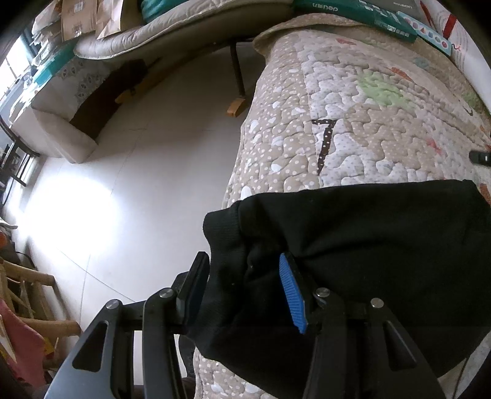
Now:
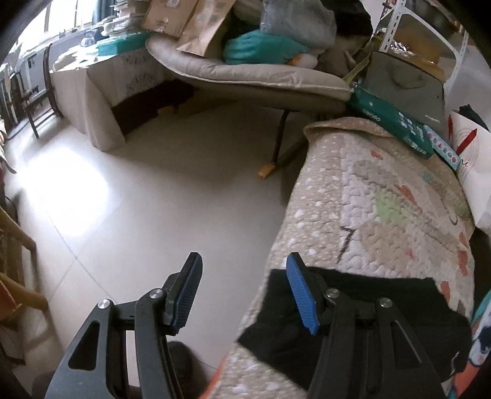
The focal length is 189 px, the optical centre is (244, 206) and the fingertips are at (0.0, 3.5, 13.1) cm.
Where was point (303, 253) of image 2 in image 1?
[264, 174]
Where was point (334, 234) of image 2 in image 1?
[305, 133]
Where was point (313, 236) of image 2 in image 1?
[273, 145]
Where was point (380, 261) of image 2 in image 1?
[392, 157]
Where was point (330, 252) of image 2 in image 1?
[303, 159]
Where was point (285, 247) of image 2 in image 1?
[242, 175]
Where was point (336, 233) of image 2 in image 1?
[308, 131]
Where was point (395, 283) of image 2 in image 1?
[426, 188]
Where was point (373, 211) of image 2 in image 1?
[358, 92]
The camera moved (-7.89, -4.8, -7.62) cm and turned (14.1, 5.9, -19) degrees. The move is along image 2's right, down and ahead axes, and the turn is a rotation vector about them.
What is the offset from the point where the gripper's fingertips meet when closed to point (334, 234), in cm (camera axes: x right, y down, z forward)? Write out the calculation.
Same point in image 1: (305, 133)
Lens distortion: too large to triangulate
Depth ≈ 24.8 cm
Right of the camera ≈ 12.9 cm
Down from the camera ≈ 4.0 cm
From the fingertips = (right, down, depth) − fingertips = (12.9, 4.0, 24.8) − (0.0, 3.5, 13.1) = (12.9, 0.5, 11.7) cm
Would the fingertips close on that exact spot? no
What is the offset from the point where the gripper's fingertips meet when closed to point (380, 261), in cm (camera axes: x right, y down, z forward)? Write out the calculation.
Same point in image 1: (392, 157)
Lens distortion: too large to triangulate
Depth ≈ 21.5 cm
Right of the camera ≈ 19.8 cm
Down from the camera ≈ 7.9 cm
From the fingertips = (right, down, depth) − fingertips = (19.8, 7.9, 21.5) − (0.0, 3.5, 13.1) = (19.8, 4.4, 8.4) cm
Would the fingertips close on that exact spot? no
